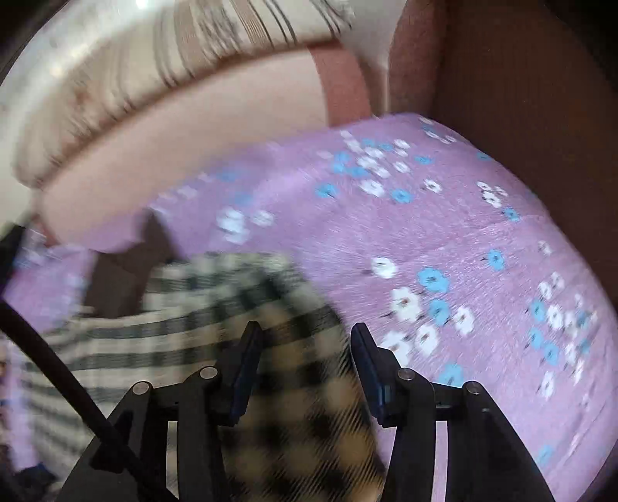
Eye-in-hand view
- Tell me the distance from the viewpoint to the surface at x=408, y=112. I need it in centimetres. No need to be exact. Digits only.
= 38
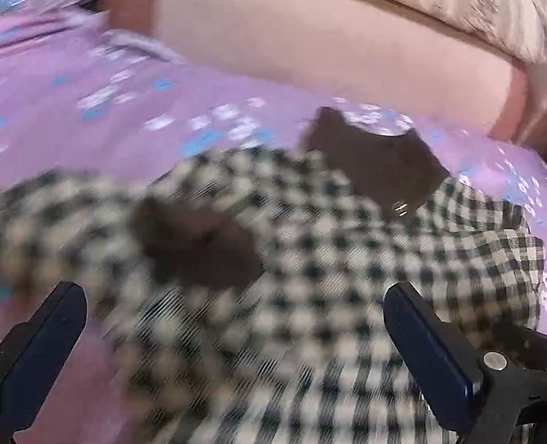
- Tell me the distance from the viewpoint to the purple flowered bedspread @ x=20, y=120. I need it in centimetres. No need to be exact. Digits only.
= 28
